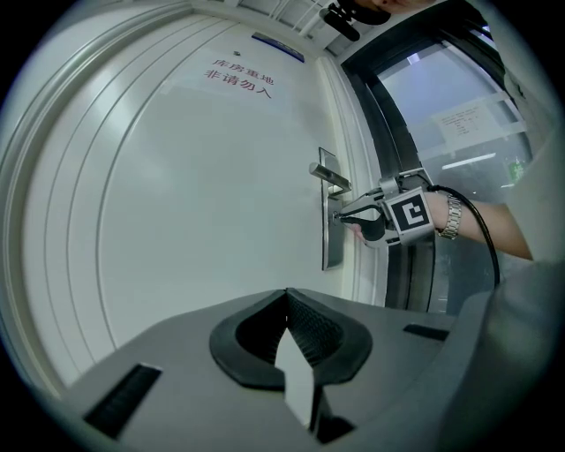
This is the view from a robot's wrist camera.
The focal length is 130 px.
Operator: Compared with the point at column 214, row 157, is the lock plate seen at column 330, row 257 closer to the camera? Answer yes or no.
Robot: no
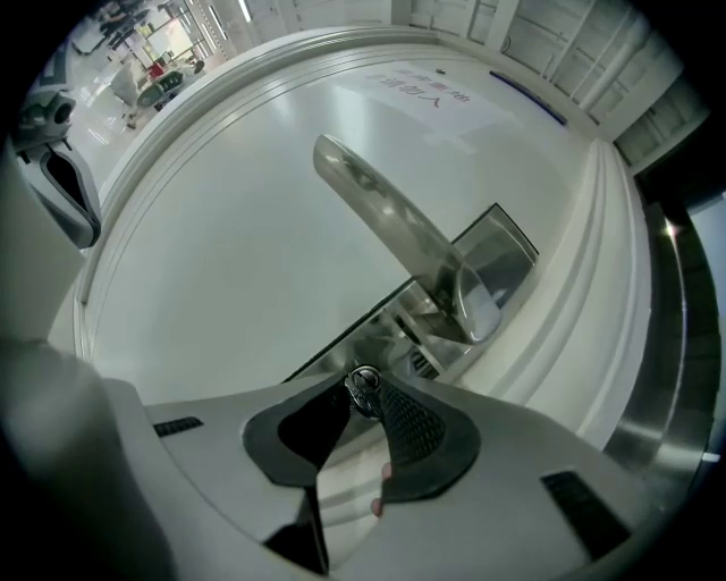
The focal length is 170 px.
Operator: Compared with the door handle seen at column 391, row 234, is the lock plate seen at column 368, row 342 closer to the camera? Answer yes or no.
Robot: no
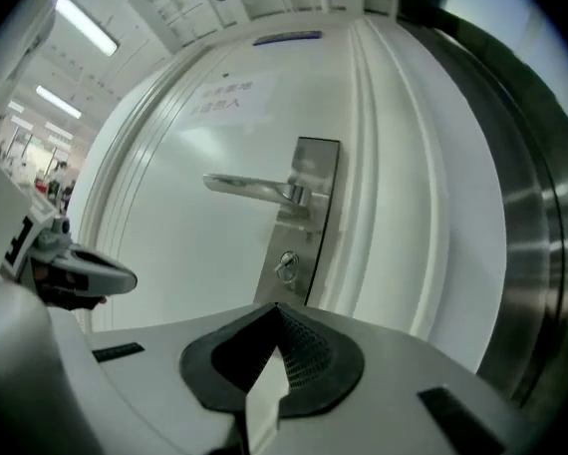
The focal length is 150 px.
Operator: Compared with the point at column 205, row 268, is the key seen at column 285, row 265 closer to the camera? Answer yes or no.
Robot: yes
